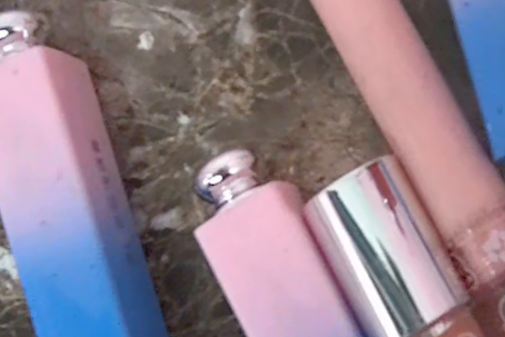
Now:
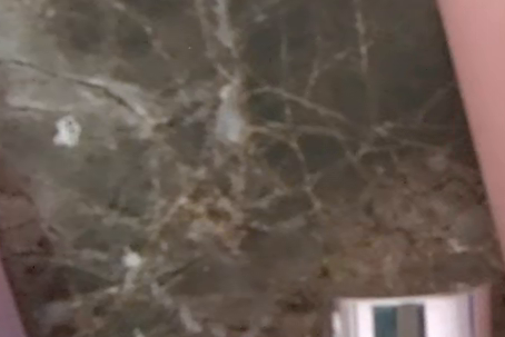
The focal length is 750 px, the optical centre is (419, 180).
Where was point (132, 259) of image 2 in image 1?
[184, 119]
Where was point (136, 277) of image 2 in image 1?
[185, 130]
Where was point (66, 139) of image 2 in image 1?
[145, 45]
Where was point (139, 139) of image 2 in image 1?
[189, 44]
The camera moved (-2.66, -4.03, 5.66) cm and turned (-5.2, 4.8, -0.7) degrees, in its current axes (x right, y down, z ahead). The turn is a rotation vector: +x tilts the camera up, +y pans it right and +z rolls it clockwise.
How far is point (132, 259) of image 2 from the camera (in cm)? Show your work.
Match in image 1: (184, 119)
Lens distortion: small
Corrected for the turn = (184, 119) rotated by (5.2, -4.8, 0.7) degrees = (111, 43)
Disparity in y = 43 − 259 = -216 px
Pixels from centre = 43 − 180 = -137 px
Depth = (focal length × move down − pixels from centre × move ahead) ÷ disparity = (750 × (-4.03) − (-137) × 5.66) ÷ (-216) = (-3022.5 − (-775.42)) ÷ (-216) = -2247.08 ÷ (-216) = 10.4 cm
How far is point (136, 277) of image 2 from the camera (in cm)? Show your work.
Match in image 1: (185, 130)
Lens distortion: small, but non-square pixels can throw off triangulation
Depth by eye ≈ 11.1 cm
